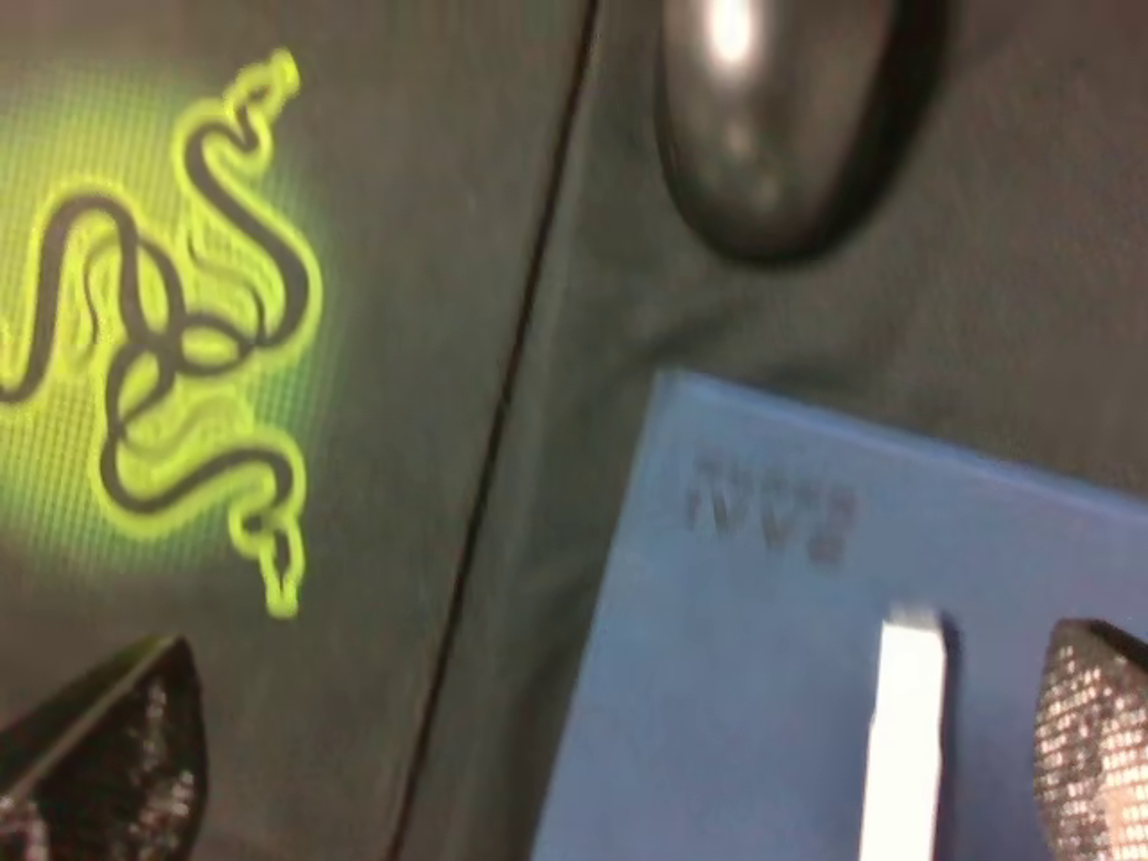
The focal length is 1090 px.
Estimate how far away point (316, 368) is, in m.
0.313
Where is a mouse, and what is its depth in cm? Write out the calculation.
Pixel: (781, 117)
Edges: (657, 130), (865, 130)
Size in the image = 865 - 657 = 208 px
Real size ≈ 5.0 cm
Distance from the camera = focal length × real size / size in the image = 1090 × 5.0 / 208 = 26.2 cm
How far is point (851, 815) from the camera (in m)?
0.276
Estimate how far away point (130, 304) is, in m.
0.322
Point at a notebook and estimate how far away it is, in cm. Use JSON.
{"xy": [754, 718], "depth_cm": 27.9}
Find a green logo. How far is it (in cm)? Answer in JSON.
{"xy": [180, 321], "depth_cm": 31.9}
